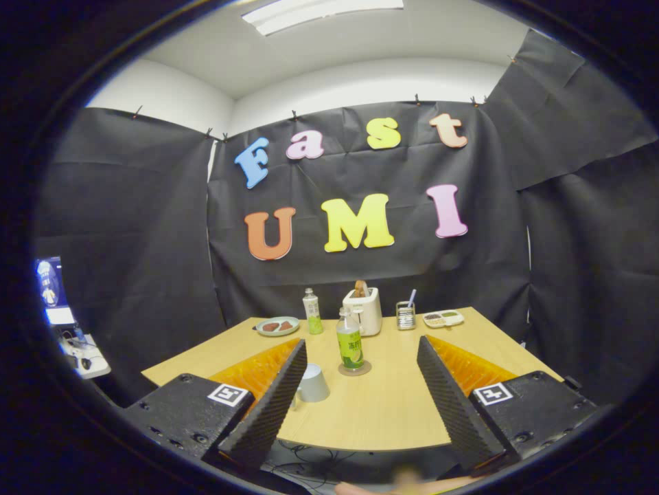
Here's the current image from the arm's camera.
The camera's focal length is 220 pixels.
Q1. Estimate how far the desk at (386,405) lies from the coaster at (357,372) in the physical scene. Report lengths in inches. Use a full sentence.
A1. A string stretched from the coaster at (357,372) to the desk at (386,405) would measure 7.0 inches.

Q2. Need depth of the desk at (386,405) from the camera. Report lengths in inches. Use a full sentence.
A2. The range from the camera to the desk at (386,405) is 13.6 inches.

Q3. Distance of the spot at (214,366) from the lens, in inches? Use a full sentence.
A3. From the lens, the spot at (214,366) is about 22.1 inches away.

